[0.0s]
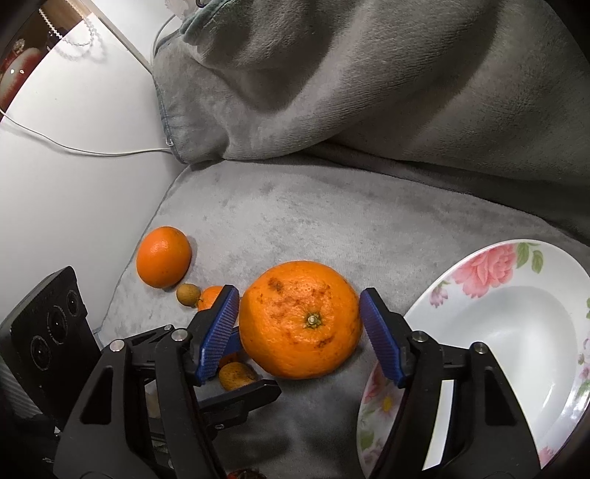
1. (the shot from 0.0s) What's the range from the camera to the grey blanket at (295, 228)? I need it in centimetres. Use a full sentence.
The grey blanket at (295, 228) appears at a camera distance of 19.7 cm.
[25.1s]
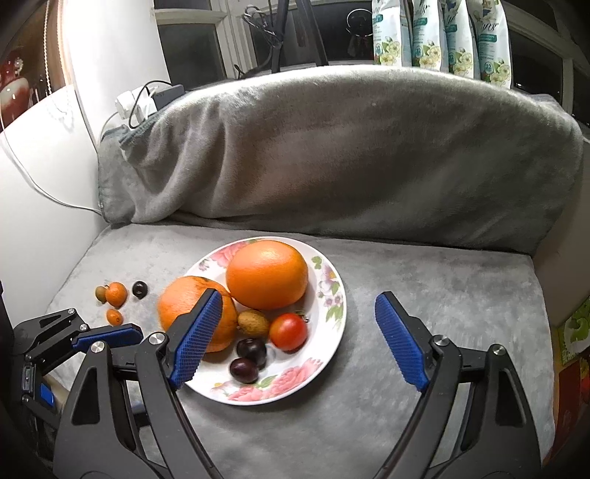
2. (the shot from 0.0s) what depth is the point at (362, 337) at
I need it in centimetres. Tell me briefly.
The depth of the point at (362, 337) is 13.3 cm.
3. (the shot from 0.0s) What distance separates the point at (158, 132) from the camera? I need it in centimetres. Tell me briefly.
The depth of the point at (158, 132) is 31.3 cm.
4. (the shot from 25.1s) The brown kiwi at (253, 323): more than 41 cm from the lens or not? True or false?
false
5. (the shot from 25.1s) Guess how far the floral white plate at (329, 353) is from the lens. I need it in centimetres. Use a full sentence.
Relative to the camera, the floral white plate at (329, 353) sits at a depth of 14.8 cm.
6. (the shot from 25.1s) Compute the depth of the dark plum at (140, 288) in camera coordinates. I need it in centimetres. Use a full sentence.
Seen from the camera, the dark plum at (140, 288) lies at a depth of 24.8 cm.
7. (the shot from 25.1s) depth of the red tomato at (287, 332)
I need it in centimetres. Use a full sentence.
The distance between the lens and the red tomato at (287, 332) is 16.9 cm.
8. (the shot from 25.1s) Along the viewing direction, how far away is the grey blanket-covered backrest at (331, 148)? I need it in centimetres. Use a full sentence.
The range from the camera to the grey blanket-covered backrest at (331, 148) is 20.6 cm.
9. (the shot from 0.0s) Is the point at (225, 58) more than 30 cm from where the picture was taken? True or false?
false
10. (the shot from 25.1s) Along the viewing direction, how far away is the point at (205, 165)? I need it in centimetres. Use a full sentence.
The camera sees the point at (205, 165) at a depth of 26.1 cm.
